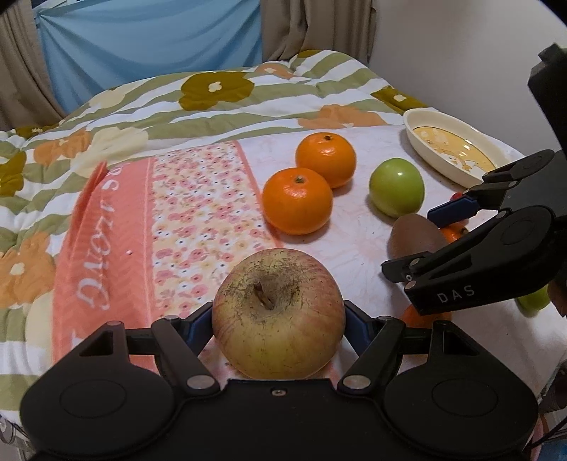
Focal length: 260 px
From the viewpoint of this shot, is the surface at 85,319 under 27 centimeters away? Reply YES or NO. YES
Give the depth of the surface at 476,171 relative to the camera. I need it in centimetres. 29.3 centimeters
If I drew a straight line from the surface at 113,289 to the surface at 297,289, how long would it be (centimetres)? 14.0 centimeters
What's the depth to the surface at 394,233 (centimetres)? 19.8 centimeters
